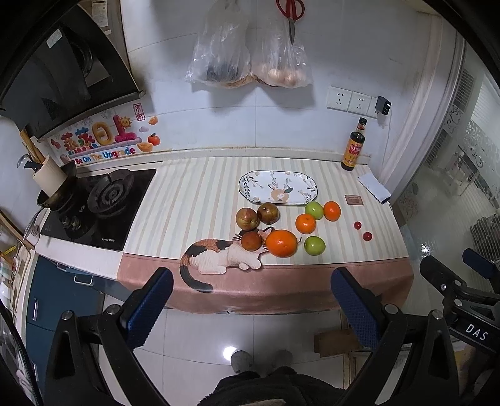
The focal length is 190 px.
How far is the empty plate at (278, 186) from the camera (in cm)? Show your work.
True size ≈ 28.4 cm
Edge pixels: (237, 186), (318, 189)
Apparent size = √((318 - 237)² + (189 - 186)²) = 81 px
Distance from the camera = focal length · true size / apparent size = 190 · 28.4 / 81 = 66.6 cm
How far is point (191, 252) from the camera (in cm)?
53.4
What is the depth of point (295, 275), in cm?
49.2
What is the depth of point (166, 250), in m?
0.537
